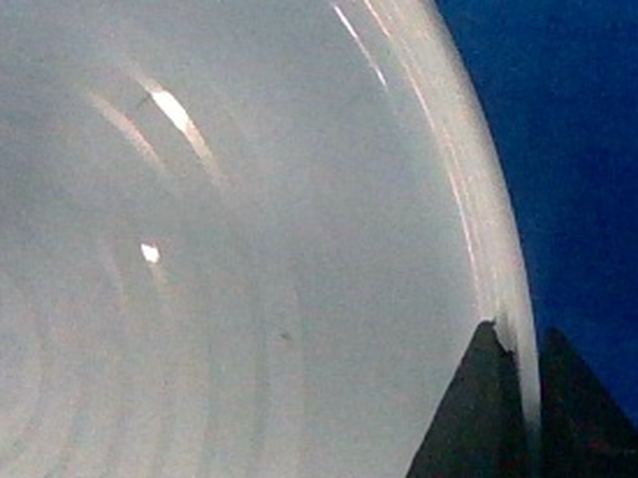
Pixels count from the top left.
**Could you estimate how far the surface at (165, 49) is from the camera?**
It's about 12.7 cm away.

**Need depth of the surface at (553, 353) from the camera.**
It's about 8.7 cm away.

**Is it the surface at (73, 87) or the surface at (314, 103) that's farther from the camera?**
Farther: the surface at (73, 87)

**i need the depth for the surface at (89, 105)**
It's 13.3 cm away.

